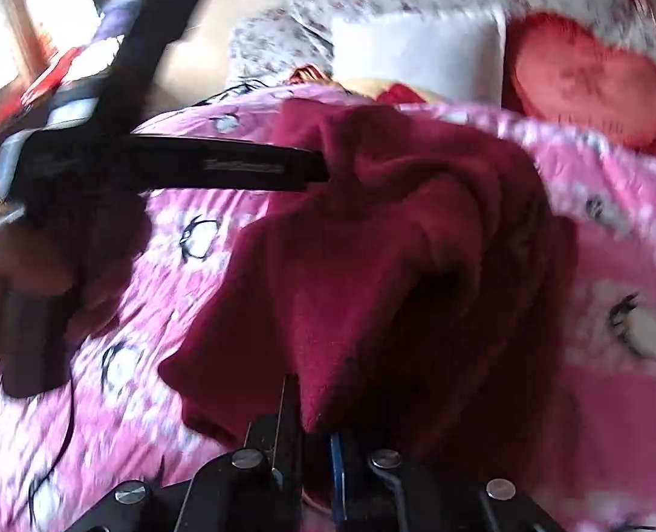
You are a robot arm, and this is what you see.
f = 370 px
- Out of point 352,508 and point 73,243, which one is the farther away?
= point 73,243
- Let me know the depth of point 600,242. (Unit: centimeters) Just the number.
= 22.9
- Based on this photo, what's the distance between point 195,143 and point 600,242? (Unit: centimeters) Just the number.
= 27.9
- Determine whether point 195,143 is positioned farther from the camera than point 560,279.
= nope
- In three-dimensional space, how far apart are point 160,473 and point 560,279? (Unit: centimeters) Just the number.
= 28.2
- Checking: how far is point 167,427 from my camera right now? (Unit: centimeters) Just the number.
= 21.0
- Please verify whether the lens is less than 10 cm from point 160,473.
= nope
- Roughly how far is point 352,508 from point 73,243 in the actual scene? (Unit: centimeters) Just the number.
= 12.2
